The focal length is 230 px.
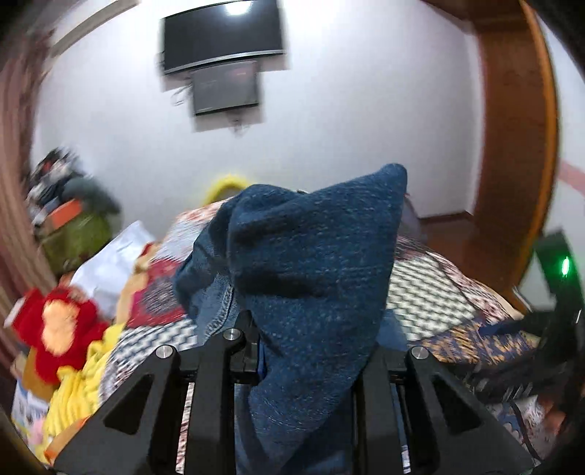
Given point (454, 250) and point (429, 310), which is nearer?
point (429, 310)

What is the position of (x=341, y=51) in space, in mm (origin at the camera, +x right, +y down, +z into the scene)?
(304, -1154, 1029)

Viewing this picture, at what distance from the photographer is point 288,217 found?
7.5cm

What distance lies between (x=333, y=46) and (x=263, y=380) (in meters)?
1.568

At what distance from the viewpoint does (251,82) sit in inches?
40.06

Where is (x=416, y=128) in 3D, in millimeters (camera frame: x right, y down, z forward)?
(901, -787, 1329)

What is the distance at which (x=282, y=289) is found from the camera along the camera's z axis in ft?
0.253

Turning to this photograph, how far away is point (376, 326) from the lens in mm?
68

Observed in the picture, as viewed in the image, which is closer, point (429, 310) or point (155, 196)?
point (429, 310)

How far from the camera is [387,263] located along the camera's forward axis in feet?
0.230

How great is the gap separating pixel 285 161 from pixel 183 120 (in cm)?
69.6

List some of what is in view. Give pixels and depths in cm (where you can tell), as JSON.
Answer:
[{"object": "patterned bedspread", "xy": [431, 277], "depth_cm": 38.7}, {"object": "striped curtain", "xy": [14, 227]}]

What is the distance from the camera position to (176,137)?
115.1cm

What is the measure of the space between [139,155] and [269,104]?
90.3cm

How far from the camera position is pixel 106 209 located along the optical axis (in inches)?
45.89

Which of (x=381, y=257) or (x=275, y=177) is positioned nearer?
(x=381, y=257)

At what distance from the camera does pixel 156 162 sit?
47.11 inches

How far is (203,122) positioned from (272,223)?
1367 millimetres
